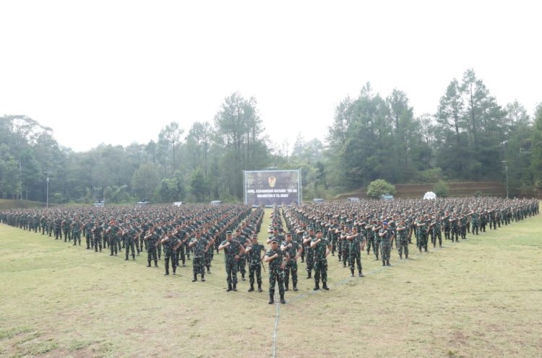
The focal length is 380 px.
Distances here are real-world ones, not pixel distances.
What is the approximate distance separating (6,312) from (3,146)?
79.8 m

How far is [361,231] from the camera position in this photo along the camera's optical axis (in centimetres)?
1689

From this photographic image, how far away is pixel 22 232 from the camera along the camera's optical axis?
1267 inches

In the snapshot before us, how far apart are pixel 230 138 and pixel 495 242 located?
5831 cm

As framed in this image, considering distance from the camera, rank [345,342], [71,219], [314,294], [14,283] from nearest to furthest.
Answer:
[345,342] < [314,294] < [14,283] < [71,219]

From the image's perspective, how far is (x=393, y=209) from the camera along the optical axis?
90.4 ft

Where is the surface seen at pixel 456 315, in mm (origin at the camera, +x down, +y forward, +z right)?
(3056, 8469, 4159)

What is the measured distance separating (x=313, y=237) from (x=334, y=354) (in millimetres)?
5394

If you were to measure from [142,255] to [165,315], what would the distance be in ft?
33.1

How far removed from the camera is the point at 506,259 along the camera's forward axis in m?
14.9

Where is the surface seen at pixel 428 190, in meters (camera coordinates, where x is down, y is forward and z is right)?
(1.96, 62.12, 25.99)

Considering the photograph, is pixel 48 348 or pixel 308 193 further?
pixel 308 193

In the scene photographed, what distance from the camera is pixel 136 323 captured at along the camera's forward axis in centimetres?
845

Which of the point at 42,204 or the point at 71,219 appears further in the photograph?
the point at 42,204

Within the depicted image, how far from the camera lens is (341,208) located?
31750 mm

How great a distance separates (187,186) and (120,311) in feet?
214

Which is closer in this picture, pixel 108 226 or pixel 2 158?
pixel 108 226

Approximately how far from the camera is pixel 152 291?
11234mm

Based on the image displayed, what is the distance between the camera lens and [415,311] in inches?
347

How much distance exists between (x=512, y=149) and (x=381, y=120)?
22026 millimetres

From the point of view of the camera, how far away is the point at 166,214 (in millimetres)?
28438

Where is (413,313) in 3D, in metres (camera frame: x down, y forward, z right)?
(3.09, 8.66, 3.26)

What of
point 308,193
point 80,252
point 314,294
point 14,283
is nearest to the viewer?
point 314,294
